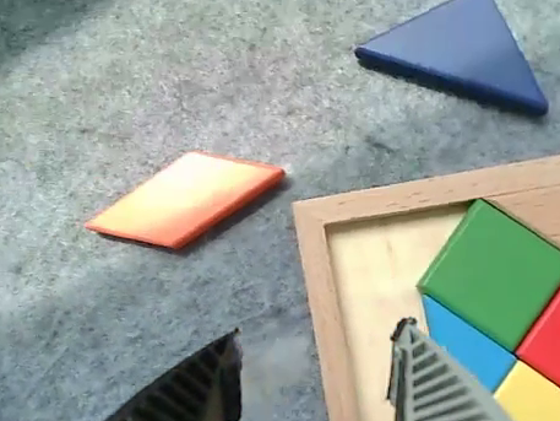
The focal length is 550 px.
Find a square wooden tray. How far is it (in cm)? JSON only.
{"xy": [320, 281], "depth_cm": 18.5}
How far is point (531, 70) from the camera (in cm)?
17.9
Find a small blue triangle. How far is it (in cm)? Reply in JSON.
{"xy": [468, 345], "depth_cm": 17.6}
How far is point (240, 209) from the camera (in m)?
0.200
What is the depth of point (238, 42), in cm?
20.4
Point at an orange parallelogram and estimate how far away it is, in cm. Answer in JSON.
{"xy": [188, 196], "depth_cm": 19.3}
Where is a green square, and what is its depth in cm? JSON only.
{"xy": [495, 271], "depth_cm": 17.5}
